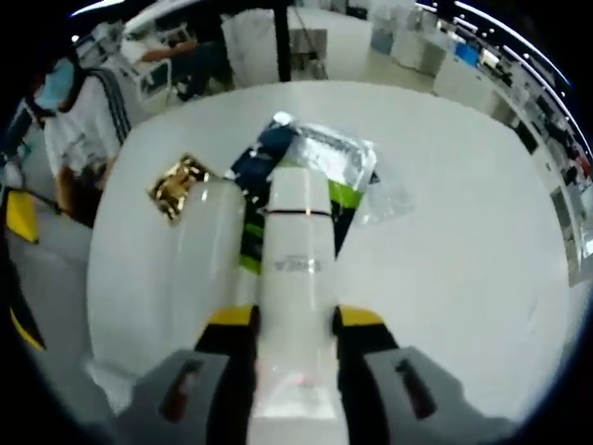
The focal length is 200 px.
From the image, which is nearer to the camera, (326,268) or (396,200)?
(326,268)

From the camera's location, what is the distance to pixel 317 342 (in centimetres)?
9.0

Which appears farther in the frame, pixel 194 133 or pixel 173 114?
pixel 173 114

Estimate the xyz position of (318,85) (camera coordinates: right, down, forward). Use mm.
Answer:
(32, -203, 239)

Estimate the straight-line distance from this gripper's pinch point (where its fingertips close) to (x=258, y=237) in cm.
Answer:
6.0

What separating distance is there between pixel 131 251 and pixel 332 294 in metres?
0.184

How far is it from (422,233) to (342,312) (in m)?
0.105

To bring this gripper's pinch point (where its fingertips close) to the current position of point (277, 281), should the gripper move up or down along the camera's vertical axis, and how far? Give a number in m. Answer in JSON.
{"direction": "up", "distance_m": 0.023}

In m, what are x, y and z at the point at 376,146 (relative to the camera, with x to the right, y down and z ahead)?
(0.084, -0.079, 0.183)

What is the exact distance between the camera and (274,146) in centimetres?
17.7

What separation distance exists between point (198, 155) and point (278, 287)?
163 mm

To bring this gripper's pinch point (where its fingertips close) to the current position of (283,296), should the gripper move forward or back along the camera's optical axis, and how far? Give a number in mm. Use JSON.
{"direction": "back", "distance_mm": 30}

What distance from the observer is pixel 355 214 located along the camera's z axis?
147mm

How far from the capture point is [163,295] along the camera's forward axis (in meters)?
0.121

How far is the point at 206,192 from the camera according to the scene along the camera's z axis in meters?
0.117

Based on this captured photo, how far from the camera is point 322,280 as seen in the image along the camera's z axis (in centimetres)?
10.4

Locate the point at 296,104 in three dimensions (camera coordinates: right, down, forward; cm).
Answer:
(-0.1, -14.8, 21.5)

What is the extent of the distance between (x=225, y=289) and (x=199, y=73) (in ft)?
4.982

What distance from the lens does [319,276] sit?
0.103m

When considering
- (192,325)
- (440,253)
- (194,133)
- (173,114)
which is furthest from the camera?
(173,114)

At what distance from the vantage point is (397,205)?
154mm

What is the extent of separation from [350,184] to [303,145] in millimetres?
62

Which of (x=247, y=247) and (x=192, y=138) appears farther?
(x=192, y=138)

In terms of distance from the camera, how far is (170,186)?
16.2cm

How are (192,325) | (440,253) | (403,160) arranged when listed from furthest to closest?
(403,160) > (440,253) > (192,325)

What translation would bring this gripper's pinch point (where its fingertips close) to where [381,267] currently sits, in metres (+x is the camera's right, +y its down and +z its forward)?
(0.052, -0.021, 0.005)
